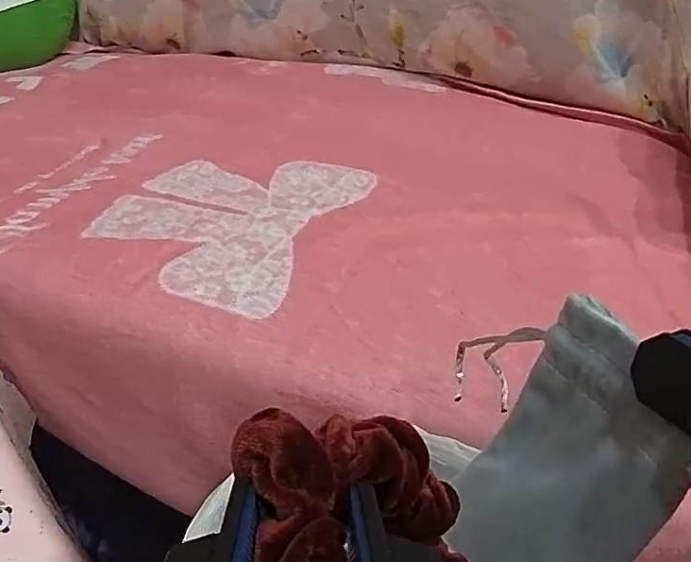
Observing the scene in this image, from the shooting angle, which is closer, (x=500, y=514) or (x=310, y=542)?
(x=310, y=542)

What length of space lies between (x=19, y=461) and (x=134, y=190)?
30.6 cm

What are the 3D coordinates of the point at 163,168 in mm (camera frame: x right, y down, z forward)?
(-195, -125, 604)

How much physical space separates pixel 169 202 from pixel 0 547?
1.166 feet

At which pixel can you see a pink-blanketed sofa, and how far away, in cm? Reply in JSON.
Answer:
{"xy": [293, 221], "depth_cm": 53.3}

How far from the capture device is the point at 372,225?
0.537 meters

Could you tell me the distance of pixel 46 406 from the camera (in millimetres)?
522

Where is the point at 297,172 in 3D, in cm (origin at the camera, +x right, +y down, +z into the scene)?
(-5.0, -11.6, 61.2)

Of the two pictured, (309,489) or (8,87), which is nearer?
(309,489)

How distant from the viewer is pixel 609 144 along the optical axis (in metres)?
0.761

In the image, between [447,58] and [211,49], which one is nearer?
[447,58]

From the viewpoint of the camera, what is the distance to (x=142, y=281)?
1.432 feet

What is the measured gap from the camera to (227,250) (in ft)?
1.580

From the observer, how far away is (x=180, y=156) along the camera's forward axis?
629 mm

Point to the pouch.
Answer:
[566, 485]

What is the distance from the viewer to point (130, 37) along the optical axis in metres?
1.038

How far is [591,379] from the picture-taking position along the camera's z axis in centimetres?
14.4

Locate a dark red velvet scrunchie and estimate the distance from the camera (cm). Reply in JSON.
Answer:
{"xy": [321, 561], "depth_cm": 10.5}

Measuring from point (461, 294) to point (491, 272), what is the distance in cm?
4.5

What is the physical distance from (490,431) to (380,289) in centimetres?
15.0
